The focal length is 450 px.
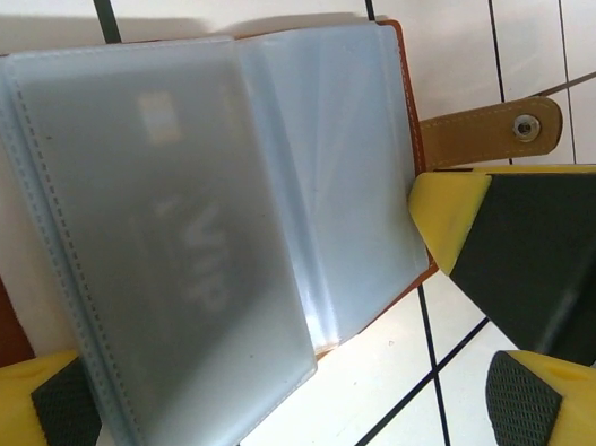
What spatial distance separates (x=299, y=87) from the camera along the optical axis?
12.7 cm

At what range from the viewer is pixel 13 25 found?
9.0cm

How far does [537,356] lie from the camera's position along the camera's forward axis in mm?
87

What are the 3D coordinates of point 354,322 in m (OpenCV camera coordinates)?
(0.018, 0.033, 0.148)

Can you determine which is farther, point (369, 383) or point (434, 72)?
point (434, 72)

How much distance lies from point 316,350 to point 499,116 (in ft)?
0.348

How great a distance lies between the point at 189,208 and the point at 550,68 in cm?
27.1

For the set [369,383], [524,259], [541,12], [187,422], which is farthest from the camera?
[541,12]

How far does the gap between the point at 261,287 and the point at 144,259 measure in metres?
0.034

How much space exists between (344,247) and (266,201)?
3.6cm

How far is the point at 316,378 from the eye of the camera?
15.1cm

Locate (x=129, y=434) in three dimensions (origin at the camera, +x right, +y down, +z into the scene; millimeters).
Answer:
(-35, 44, 94)

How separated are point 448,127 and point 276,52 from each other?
0.274 ft

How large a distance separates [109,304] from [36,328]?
0.020 meters

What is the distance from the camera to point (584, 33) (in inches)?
12.51

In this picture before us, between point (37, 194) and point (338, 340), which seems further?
point (338, 340)

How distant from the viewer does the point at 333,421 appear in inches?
6.22

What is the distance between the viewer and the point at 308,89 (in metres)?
0.129

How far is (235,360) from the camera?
0.367 ft

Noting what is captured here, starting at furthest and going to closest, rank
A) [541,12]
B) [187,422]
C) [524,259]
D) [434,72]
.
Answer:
[541,12] > [434,72] > [524,259] > [187,422]

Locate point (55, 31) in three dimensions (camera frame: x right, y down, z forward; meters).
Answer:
(-0.053, -0.042, 0.095)

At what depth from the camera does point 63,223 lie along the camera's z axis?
8.4 centimetres

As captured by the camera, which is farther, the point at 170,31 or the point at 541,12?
the point at 541,12
